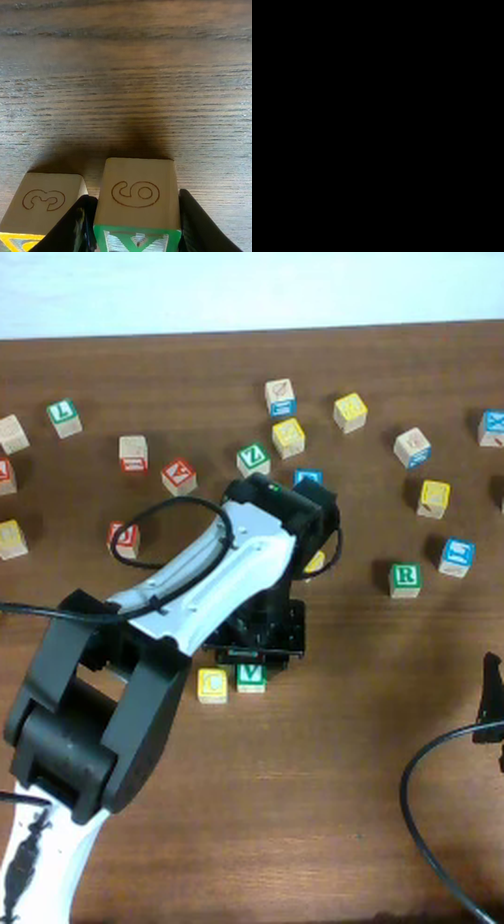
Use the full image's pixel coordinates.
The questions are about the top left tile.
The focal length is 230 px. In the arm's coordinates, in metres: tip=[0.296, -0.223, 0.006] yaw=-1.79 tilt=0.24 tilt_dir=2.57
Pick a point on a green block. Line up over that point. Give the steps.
Green block: at (136, 204)
Where the gripper would land: (129, 175)
Error right in the picture ~ 0.005 m
Error up in the picture ~ 0.016 m (measured parallel to the ground, though from here the point appears below the landing spot)
Picture right, in the arm's axes = (cos(yaw), sin(yaw)) = (cos(-1.79), sin(-1.79)) = (-0.217, -0.976)
Picture up, in the arm's axes = (-sin(yaw), cos(yaw)) = (0.976, -0.217)
Move = error right * picture right + error up * picture up = 0.005 * (-0.217, -0.976) + 0.016 * (0.976, -0.217) = (0.015, -0.008) m
Goal = tip + move = (0.296, -0.223) + (0.015, -0.008) = (0.311, -0.231) m
Length of the move = sqrt(0.015**2 + (-0.008)**2) = 0.017 m
Lined up to begin with (within 0.02 m)? 0.017 < 0.02, so yes
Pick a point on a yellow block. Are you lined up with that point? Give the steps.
Yellow block: at (42, 209)
Where the gripper would land: (129, 175)
Error right in the picture ~ -0.034 m
Error up in the picture ~ -0.002 m
Picture right, in the arm's axes = (cos(yaw), sin(yaw)) = (cos(-1.79), sin(-1.79)) = (-0.217, -0.976)
Picture up, in the arm's axes = (-sin(yaw), cos(yaw)) = (0.976, -0.217)
Move = error right * picture right + error up * picture up = -0.034 * (-0.217, -0.976) + (-0.002) * (0.976, -0.217) = (0.005, 0.034) m
Goal = tip + move = (0.296, -0.223) + (0.005, 0.034) = (0.301, -0.189) m
Length of the move = sqrt(0.005**2 + 0.034**2) = 0.034 m
Lined up (within 0.02 m)? 0.034 >= 0.02, so no
